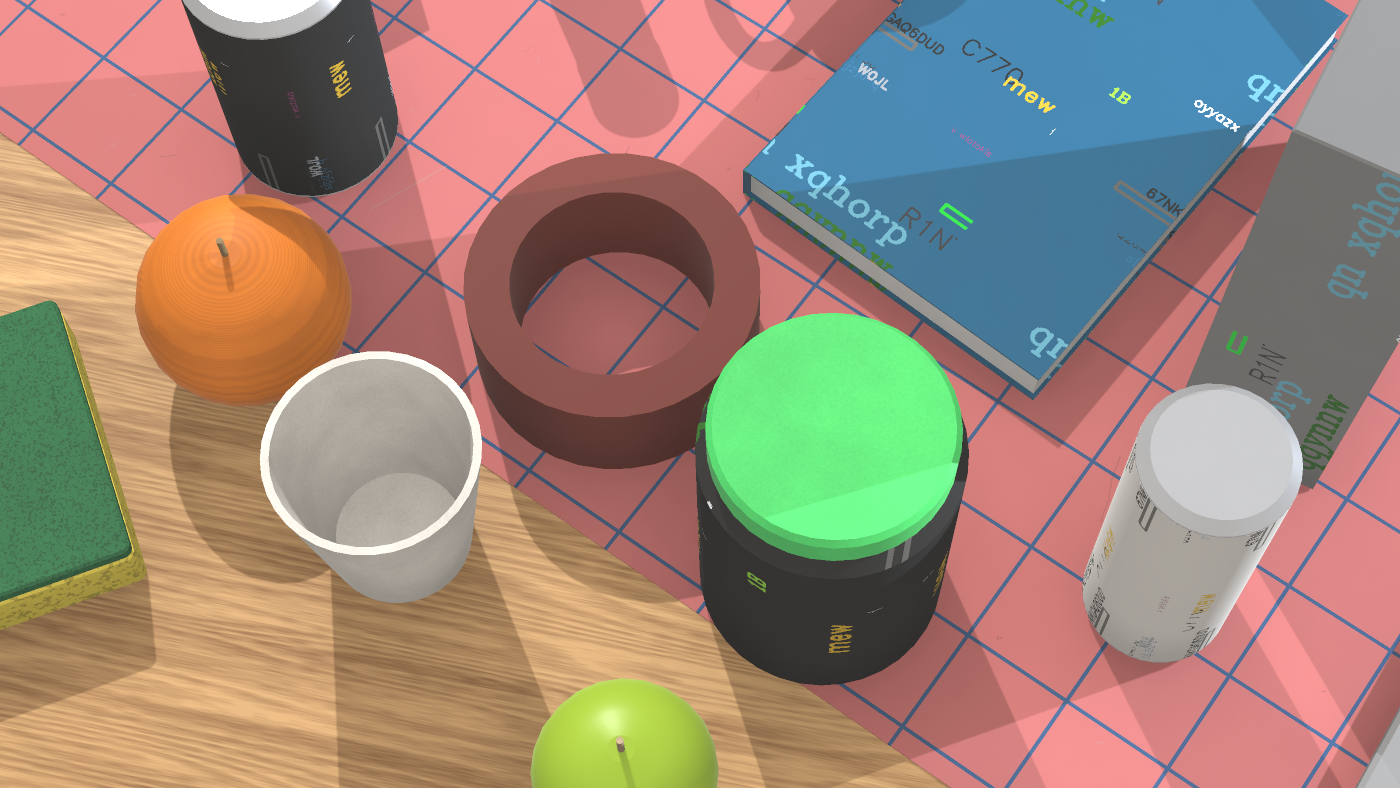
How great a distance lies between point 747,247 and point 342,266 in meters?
0.15

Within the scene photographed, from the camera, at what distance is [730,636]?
846mm

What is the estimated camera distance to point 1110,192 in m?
0.92

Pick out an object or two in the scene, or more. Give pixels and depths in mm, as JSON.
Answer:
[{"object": "jar", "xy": [827, 496], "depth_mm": 739}, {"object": "cup", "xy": [377, 471], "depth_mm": 884}]

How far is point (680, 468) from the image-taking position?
2.925 ft

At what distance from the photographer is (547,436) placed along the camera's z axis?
87.9 cm

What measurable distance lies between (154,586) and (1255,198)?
453 mm

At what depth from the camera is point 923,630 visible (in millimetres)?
853

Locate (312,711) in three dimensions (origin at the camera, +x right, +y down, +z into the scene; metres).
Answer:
(-0.140, 0.115, 0.854)

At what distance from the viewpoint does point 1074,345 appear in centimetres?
91.0

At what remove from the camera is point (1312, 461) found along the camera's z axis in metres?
0.87

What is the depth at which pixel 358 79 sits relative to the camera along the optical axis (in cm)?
88.6

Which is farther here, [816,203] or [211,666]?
[816,203]

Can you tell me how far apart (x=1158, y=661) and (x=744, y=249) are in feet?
0.70

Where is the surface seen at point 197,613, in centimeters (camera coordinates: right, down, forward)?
(-18.6, 8.1, 87.0)

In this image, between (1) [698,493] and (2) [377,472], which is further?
(2) [377,472]

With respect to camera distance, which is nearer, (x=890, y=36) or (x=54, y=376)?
(x=54, y=376)

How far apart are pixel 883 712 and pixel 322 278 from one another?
0.846 feet
